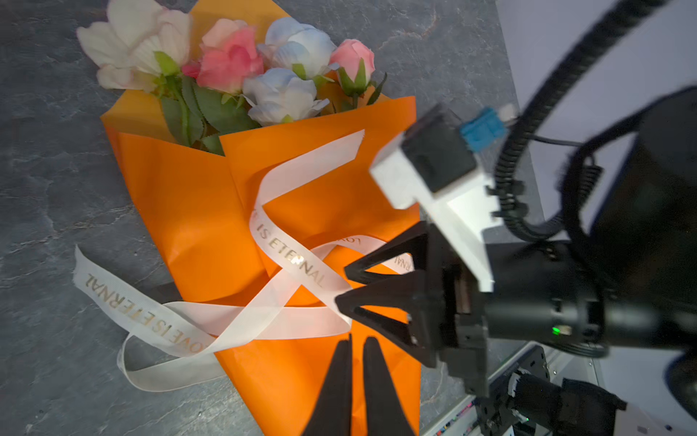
[request] Does moving the bouquet near (243, 87) to the image centre require decreasing its x-coordinate?
[reply] No
[request] Scanning upward from the bottom edge of the image, which of the bouquet near (243, 87) or the white ribbon near (180, 326) do you hit last?
[reply] The bouquet
